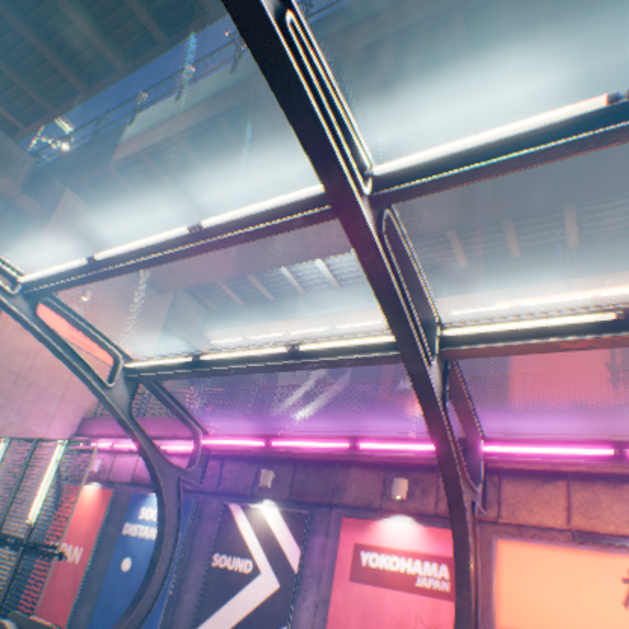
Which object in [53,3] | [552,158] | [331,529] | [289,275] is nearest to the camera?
[552,158]

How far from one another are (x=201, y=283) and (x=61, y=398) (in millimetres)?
7354

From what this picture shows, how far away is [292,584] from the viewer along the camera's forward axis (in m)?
10.3

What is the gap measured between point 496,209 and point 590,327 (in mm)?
8968

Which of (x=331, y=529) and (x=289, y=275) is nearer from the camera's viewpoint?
(x=331, y=529)

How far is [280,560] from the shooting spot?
10.7m

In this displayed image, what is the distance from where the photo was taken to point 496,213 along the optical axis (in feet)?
49.5

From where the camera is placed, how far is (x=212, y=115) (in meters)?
15.7

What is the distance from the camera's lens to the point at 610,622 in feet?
25.0

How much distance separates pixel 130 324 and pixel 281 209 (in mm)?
16037

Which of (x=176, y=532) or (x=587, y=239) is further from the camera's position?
(x=587, y=239)

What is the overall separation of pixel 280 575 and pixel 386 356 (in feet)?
20.7

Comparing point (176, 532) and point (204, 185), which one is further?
point (204, 185)

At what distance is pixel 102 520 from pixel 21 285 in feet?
28.7

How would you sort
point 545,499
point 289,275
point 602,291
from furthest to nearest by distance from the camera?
point 289,275 > point 602,291 > point 545,499

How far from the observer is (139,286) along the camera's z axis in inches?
834

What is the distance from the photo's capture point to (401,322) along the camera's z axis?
20.6ft

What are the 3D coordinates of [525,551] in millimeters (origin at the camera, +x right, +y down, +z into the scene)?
(3787, 4321, 8669)

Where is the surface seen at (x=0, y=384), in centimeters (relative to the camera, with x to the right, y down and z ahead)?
(-1057, 238, 1522)

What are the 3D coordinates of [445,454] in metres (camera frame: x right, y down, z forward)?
(2.00, 2.21, 7.51)

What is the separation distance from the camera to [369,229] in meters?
5.42

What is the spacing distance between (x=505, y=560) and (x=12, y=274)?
10591 mm

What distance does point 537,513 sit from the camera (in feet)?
30.1
